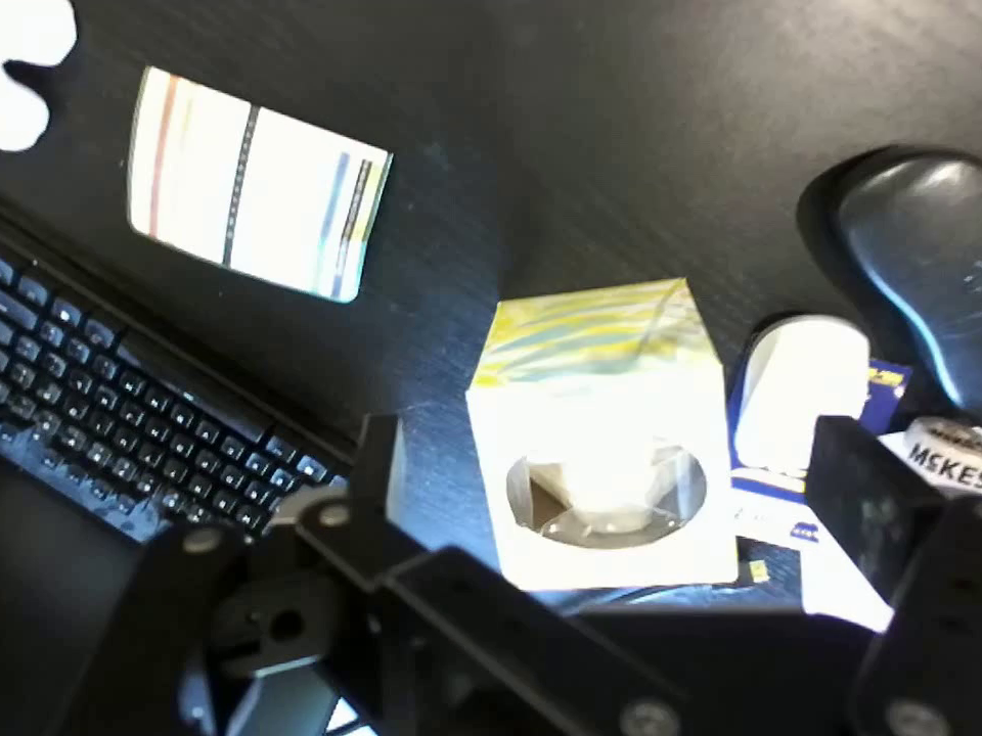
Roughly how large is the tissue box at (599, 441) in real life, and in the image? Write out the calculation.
Physical span: about 15.9 cm
Edge pixels: (587, 292), (612, 586)
Span in pixels = sqrt((612 - 587)^2 + (586 - 292)^2) = 295 px
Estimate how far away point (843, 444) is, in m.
0.146
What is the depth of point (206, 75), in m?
0.430
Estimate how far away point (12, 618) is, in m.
0.625
